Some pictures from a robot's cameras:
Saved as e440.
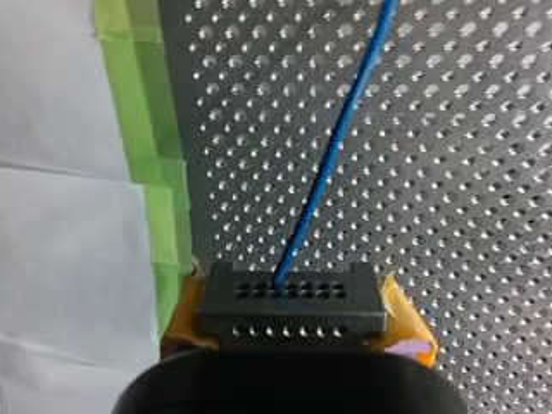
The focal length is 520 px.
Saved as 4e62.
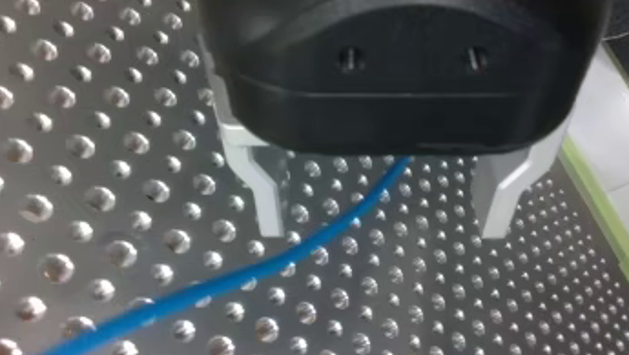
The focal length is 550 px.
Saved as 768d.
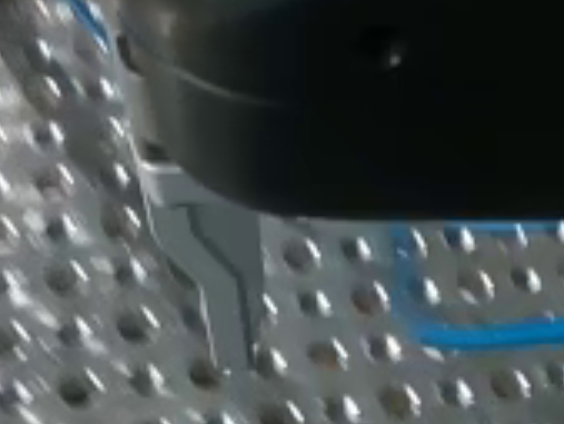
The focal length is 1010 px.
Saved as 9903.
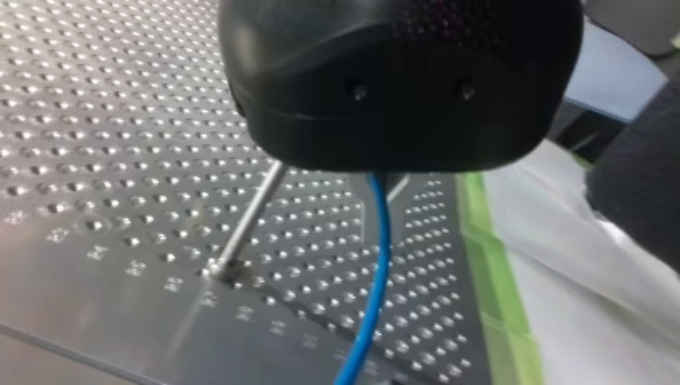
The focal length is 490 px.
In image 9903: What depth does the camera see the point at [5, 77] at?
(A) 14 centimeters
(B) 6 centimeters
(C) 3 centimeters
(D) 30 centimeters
(D) 30 centimeters

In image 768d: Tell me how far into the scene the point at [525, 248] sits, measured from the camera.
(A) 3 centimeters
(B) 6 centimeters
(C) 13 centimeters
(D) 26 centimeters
(D) 26 centimeters

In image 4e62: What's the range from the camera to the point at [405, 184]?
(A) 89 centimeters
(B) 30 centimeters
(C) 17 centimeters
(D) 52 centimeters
(B) 30 centimeters

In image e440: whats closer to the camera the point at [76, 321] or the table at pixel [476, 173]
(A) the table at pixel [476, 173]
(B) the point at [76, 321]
(A) the table at pixel [476, 173]

